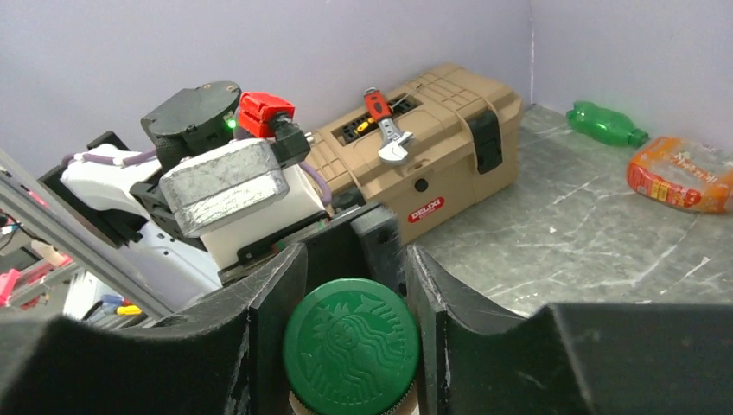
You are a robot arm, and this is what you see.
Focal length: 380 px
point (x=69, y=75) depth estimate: 56.9 centimetres
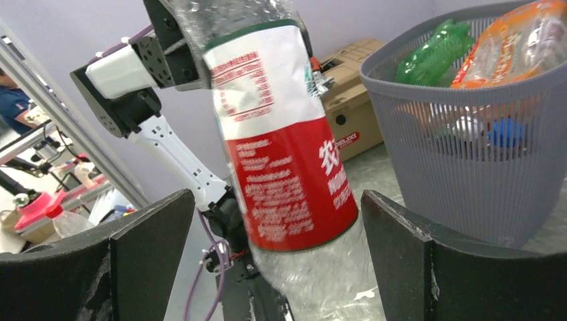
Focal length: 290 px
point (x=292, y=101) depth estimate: 10.5 centimetres
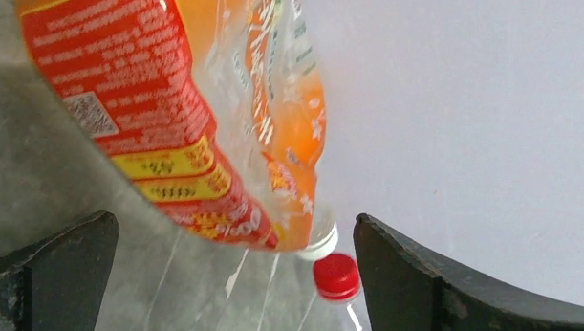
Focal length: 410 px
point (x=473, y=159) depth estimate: 25.8 centimetres
